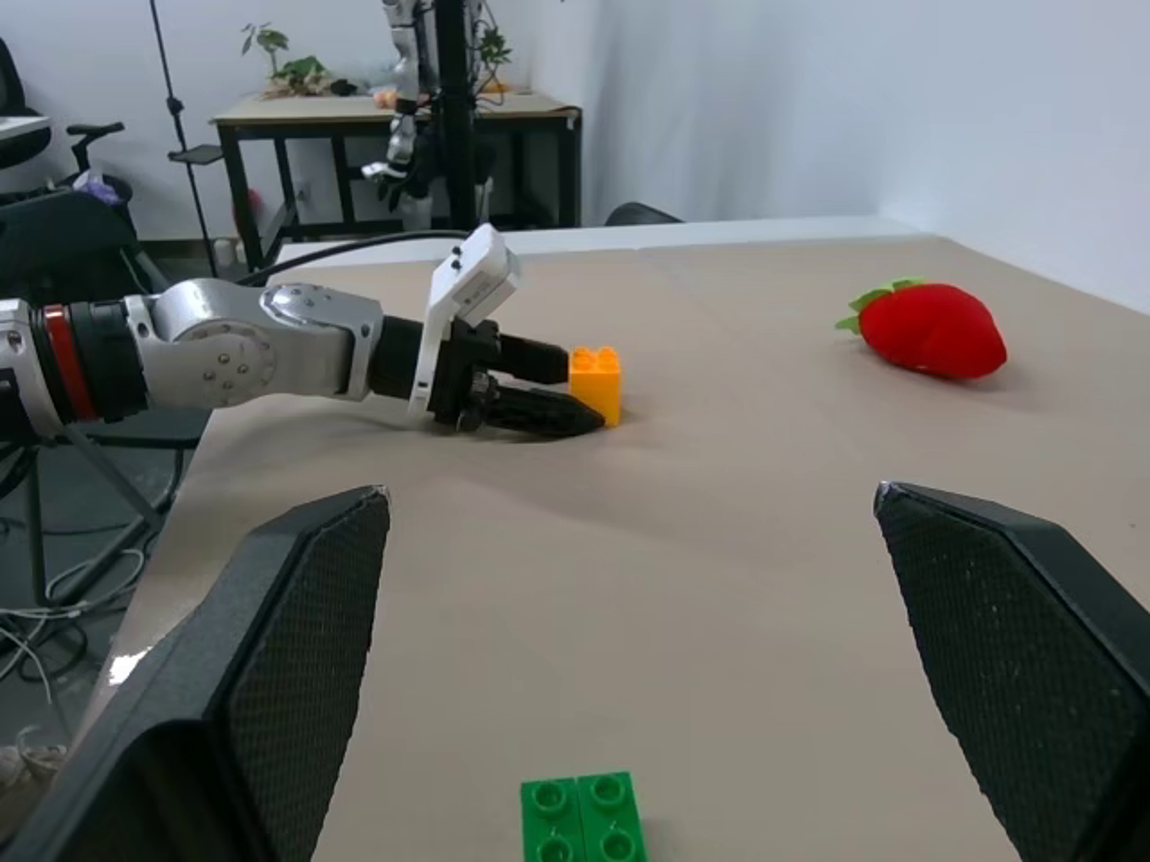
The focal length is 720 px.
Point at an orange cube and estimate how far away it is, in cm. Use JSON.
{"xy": [593, 376], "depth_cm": 41.0}
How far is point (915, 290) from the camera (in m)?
0.51
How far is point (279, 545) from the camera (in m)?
0.07
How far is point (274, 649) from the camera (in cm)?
6.4
